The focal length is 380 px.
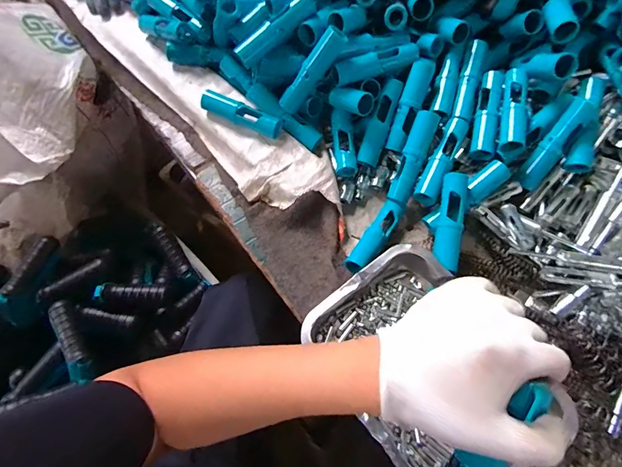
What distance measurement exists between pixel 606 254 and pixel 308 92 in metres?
0.426

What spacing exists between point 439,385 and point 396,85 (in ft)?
1.351

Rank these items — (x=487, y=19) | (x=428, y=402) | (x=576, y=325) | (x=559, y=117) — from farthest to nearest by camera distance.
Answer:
(x=487, y=19)
(x=559, y=117)
(x=576, y=325)
(x=428, y=402)

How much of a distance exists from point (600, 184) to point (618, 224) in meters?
0.064

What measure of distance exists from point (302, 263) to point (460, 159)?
26.7 cm

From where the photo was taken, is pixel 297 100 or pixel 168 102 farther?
pixel 168 102

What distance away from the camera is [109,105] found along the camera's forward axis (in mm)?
733

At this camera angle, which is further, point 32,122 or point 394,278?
point 32,122

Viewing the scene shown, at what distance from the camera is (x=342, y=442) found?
83.3 cm

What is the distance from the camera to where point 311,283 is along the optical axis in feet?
1.589

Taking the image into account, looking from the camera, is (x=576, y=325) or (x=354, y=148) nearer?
(x=576, y=325)

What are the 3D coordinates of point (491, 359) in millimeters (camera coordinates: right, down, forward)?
(110, 77, 235)

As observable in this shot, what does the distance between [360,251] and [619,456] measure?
0.334 metres

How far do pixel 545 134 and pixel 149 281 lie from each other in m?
0.647

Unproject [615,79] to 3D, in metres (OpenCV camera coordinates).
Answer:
(0.389, -0.197, 0.489)

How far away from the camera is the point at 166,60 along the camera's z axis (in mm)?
614

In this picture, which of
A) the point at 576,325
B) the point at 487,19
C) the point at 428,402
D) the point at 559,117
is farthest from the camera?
the point at 487,19

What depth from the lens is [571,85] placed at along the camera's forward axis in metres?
0.537

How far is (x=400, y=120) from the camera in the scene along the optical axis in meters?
0.522

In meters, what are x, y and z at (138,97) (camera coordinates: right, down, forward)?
(-0.289, -0.227, 0.640)

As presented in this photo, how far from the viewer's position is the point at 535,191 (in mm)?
518

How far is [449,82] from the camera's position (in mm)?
531

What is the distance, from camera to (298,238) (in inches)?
20.21
